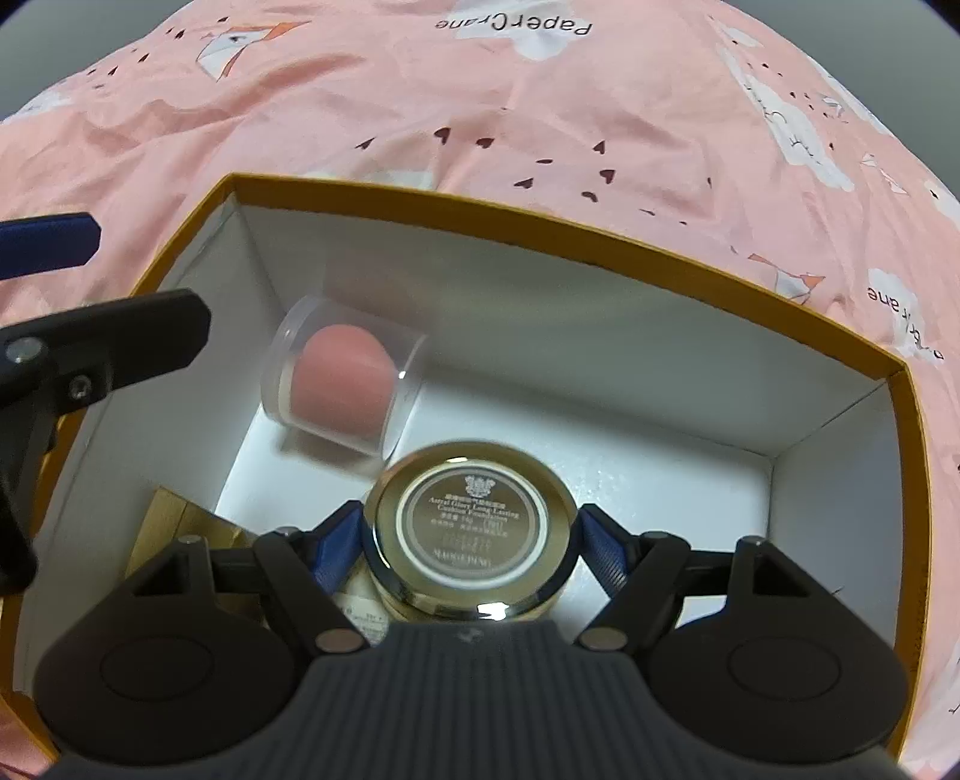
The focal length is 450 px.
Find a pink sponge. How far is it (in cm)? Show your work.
Location: (345, 375)
Edge pixels: (330, 429), (358, 327)
Apparent size = sqrt((358 - 330)^2 + (429 - 327)^2) = 106 px
True size ≈ 4.7 cm
Distance from the camera = focal length * true size / apparent size = 450 * 4.7 / 106 = 20.0 cm
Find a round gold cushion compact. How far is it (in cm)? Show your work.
Location: (468, 524)
Edge pixels: (363, 531), (570, 531)
Apparent size = 570 - 363 = 207 px
True size ≈ 6.1 cm
Distance from the camera = focal length * true size / apparent size = 450 * 6.1 / 207 = 13.3 cm
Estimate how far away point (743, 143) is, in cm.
31.1
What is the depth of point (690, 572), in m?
0.081
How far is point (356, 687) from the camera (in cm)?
4.6
